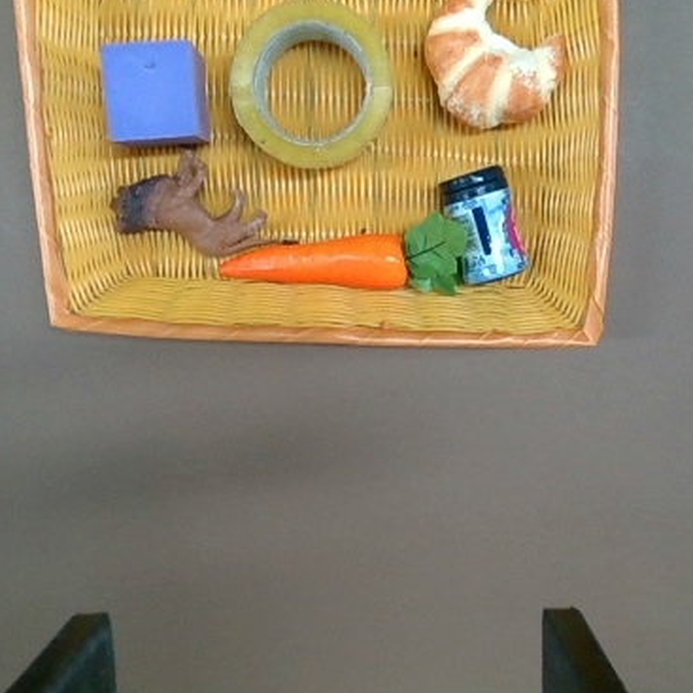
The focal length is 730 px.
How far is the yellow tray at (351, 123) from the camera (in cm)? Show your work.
Actual size ≈ 39.3 cm
Edge pixels: (27, 123), (616, 123)
Size in the image = 616 - 27 = 589 px
Depth = focal length · actual size / size in the image = 730 · 39.3 / 589 = 48.7 cm
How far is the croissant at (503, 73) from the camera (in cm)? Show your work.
Actual size ≈ 9.5 cm
Edge pixels: (431, 26), (546, 101)
Size in the image = √((546 - 431)² + (101 - 26)²) = 137 px
Depth = focal length · actual size / size in the image = 730 · 9.5 / 137 = 50.6 cm
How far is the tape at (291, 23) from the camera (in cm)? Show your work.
Actual size ≈ 11.0 cm
Edge pixels: (231, 84), (391, 84)
Size in the image = 391 - 231 = 160 px
Depth = focal length · actual size / size in the image = 730 · 11.0 / 160 = 50.2 cm
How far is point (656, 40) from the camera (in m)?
0.534
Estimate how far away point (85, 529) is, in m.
0.599
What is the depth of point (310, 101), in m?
0.546
